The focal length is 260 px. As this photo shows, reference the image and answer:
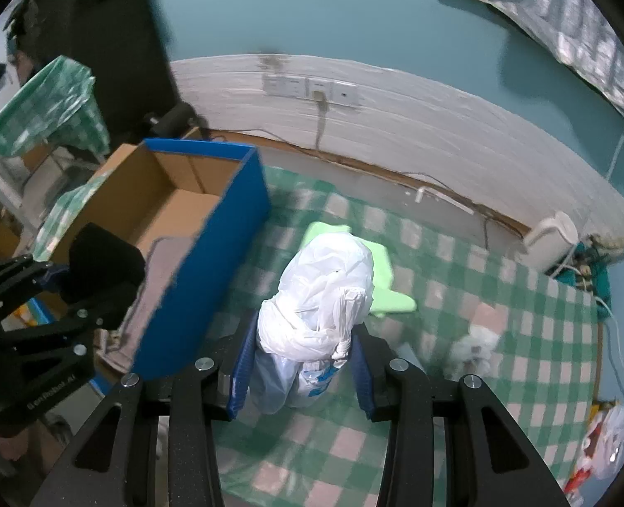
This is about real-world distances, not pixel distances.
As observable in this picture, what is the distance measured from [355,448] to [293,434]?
6.9 cm

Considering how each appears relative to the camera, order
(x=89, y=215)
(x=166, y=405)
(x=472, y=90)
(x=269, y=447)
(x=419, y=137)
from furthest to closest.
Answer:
(x=419, y=137)
(x=472, y=90)
(x=89, y=215)
(x=269, y=447)
(x=166, y=405)

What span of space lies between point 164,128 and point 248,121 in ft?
1.17

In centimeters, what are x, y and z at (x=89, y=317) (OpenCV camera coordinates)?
(-12.2, 3.6, 9.7)

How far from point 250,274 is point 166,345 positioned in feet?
0.45

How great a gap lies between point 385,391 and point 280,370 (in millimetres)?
48

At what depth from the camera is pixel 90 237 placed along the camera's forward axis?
0.362 ft

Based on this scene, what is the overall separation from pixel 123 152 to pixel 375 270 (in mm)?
626

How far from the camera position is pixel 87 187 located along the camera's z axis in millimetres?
400

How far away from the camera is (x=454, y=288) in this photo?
0.985ft

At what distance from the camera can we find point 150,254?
0.30 meters

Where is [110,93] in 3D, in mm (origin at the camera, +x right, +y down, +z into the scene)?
(-752, -607, 589)

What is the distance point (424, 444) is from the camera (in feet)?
0.14

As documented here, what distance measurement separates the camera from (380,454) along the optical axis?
0.21 meters

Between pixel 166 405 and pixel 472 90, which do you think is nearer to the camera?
pixel 166 405

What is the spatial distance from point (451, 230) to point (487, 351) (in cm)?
65.4

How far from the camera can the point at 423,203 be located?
84.0 cm

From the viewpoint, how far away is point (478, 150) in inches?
24.92

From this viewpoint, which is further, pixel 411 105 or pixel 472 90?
pixel 411 105

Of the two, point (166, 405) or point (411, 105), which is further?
point (411, 105)

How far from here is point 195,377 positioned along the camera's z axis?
6.6 cm

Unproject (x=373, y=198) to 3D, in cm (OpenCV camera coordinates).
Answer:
(21.2, -19.0, 85.8)

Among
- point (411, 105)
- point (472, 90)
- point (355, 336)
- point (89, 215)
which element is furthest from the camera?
point (411, 105)
